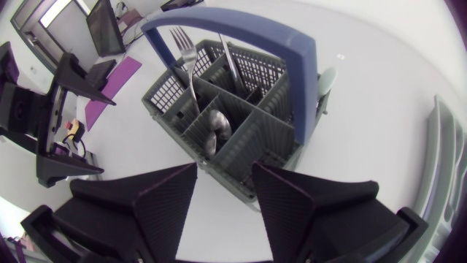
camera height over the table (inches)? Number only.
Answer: 10.0
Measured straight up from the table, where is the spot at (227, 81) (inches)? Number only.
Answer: 2.9
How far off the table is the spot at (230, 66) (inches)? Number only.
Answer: 3.7
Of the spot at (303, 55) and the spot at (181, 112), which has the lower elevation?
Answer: spot at (181, 112)
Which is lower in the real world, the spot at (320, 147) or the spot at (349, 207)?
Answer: spot at (320, 147)
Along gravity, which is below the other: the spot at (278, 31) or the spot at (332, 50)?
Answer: spot at (332, 50)
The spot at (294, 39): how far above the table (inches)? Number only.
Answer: 8.2
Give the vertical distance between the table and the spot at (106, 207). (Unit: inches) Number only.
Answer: 8.6
